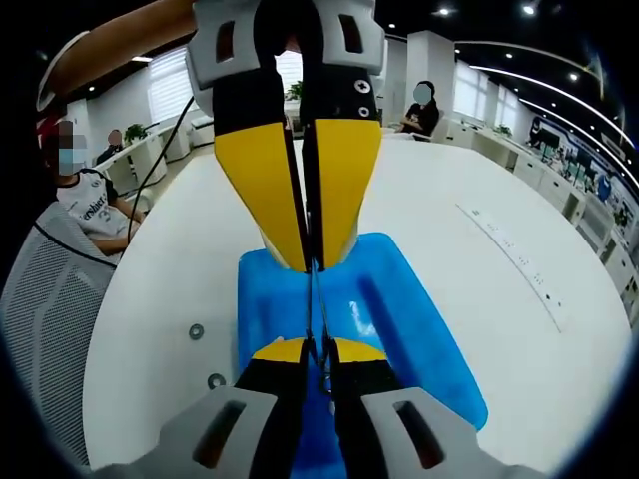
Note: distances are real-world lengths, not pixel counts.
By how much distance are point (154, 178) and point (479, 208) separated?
12.033 ft

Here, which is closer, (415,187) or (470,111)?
(415,187)

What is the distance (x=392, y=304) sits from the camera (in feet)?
0.520

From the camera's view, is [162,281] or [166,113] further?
[166,113]

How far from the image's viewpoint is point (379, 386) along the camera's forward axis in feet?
0.198

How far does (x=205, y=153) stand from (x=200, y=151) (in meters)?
0.331

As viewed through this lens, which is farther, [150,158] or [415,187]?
[150,158]

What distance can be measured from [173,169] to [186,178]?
135.77 inches

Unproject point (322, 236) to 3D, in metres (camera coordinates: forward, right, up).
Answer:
(0.064, 0.000, 0.002)

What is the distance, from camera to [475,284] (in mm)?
189

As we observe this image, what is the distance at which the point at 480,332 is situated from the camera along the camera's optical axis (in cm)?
14.5

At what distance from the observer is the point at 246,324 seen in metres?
0.117

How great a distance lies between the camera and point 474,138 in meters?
1.993

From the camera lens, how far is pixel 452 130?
2.400 meters

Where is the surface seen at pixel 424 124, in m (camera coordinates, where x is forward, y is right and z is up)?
(1.742, 1.067, 1.237)

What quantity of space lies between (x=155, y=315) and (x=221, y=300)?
0.264 feet

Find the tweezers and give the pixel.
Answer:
(312,299)

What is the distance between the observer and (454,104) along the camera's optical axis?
124.54 inches
